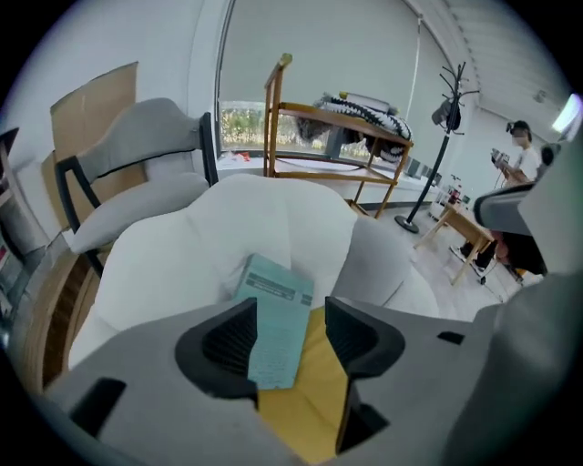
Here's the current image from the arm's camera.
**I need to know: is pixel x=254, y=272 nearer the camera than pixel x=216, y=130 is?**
yep

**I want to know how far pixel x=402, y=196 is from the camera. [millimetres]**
1325

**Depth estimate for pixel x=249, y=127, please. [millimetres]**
794

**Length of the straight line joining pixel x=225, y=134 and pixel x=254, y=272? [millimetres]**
969

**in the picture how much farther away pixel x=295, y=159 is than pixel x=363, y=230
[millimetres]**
300

